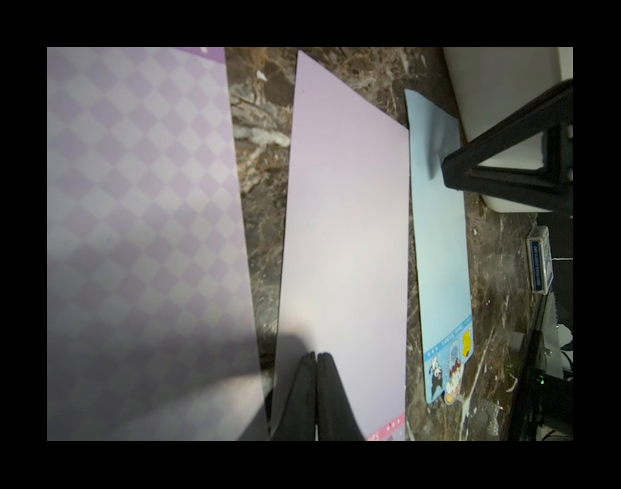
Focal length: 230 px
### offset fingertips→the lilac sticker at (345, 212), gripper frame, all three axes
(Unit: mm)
right 16, up 45, forward 45

